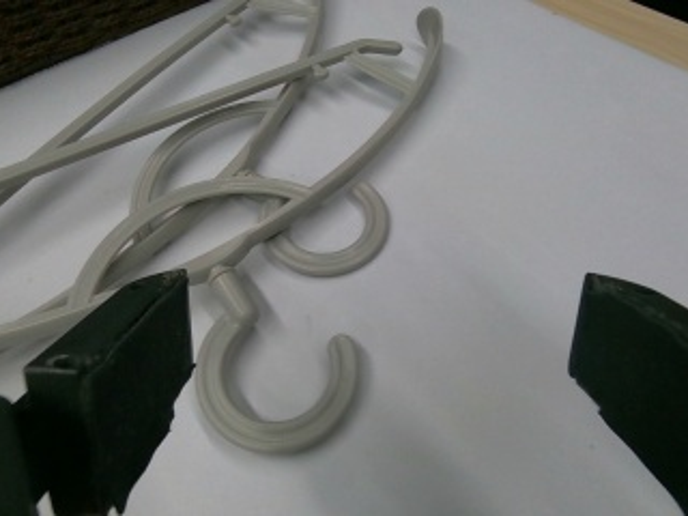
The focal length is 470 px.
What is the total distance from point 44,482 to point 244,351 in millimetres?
139

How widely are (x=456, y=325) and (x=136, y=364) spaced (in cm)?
15.8

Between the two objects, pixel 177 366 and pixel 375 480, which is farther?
pixel 375 480

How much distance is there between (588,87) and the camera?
0.975ft

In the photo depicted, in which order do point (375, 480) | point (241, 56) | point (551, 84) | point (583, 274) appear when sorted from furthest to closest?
point (241, 56) > point (551, 84) > point (583, 274) > point (375, 480)

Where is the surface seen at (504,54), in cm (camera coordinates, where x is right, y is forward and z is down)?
(10.9, 31.9, -13.8)

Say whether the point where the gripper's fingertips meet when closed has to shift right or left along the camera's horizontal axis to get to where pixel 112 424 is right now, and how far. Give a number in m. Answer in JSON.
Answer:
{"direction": "left", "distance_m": 0.040}

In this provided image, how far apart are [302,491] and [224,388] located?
0.051 meters

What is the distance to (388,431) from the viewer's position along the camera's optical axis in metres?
0.181

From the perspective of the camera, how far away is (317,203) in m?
0.243

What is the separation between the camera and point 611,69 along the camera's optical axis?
30.6 centimetres

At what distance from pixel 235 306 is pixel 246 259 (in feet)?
0.104

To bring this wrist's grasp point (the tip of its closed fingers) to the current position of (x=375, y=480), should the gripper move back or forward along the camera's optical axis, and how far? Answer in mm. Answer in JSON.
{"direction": "forward", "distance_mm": 59}

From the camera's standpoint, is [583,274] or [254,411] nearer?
[254,411]

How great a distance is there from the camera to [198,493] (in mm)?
170

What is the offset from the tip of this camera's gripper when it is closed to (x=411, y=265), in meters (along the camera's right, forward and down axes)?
(0.026, 0.112, -0.003)

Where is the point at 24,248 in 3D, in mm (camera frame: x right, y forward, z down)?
(-165, 237, -5)

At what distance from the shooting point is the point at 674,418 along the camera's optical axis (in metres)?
0.072

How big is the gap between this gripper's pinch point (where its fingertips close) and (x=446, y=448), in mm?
98

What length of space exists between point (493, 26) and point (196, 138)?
0.228 meters

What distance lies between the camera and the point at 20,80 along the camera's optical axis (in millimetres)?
320

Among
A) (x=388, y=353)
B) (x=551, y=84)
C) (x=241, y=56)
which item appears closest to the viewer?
(x=388, y=353)

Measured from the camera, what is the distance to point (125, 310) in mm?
76

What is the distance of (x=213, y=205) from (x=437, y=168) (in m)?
0.123

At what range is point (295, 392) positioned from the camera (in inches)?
7.51

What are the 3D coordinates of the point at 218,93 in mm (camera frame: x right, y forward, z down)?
(-74, 274, -97)

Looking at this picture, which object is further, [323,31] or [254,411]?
[323,31]
